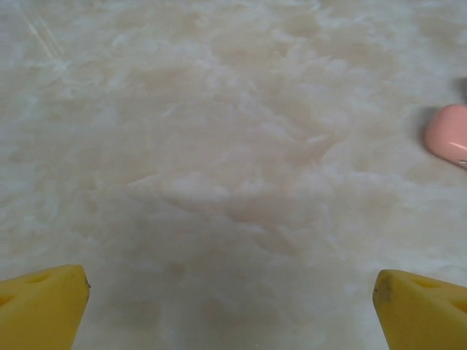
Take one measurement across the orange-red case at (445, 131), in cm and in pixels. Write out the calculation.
Real size ≈ 4.1 cm
Endpoints: (445, 106), (445, 160)
Size in pixels = 160 − 106 = 54 px
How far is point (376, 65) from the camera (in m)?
0.254
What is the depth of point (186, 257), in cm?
17.7
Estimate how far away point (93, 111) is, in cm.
23.3
